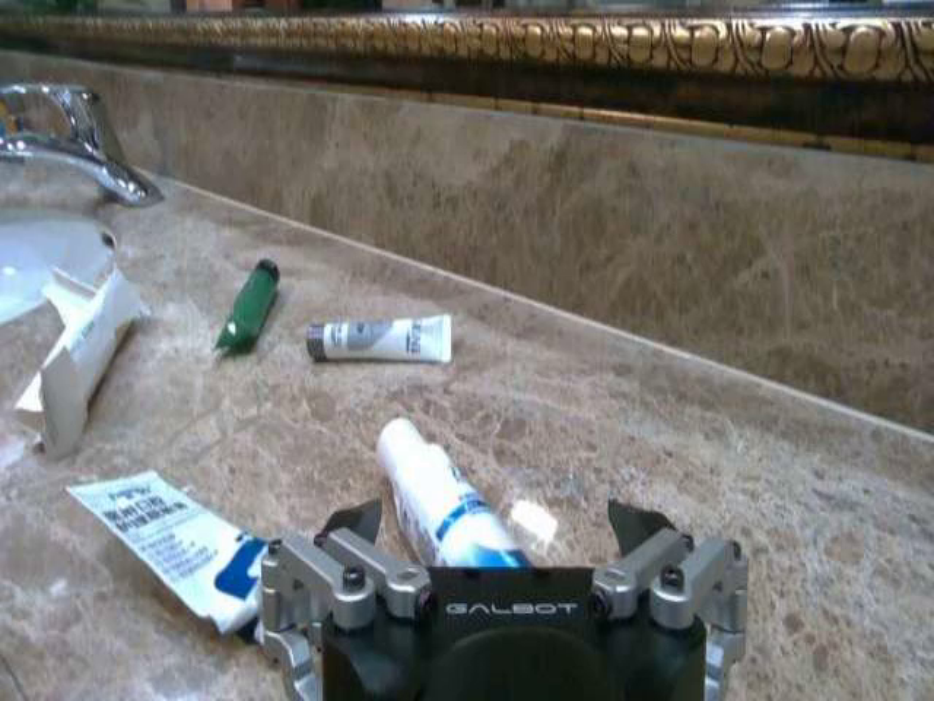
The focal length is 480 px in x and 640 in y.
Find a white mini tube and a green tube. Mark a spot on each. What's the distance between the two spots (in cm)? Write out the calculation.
White mini tube: pixel (378, 341), depth ≈ 37.8 cm
Green tube: pixel (248, 305), depth ≈ 41.7 cm
Gap in the image plane ≈ 12.5 cm
Depth gap = 41.7 - 37.8 = 3.9 cm
Total distance = sqrt(gap in the image plane^2 + depth gap^2) = sqrt(12.5^2 + 3.9^2) = 13.1 cm
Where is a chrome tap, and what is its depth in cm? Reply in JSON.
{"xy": [60, 139], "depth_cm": 64.9}
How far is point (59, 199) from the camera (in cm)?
73.2
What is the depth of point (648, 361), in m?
0.370
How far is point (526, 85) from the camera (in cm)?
37.4
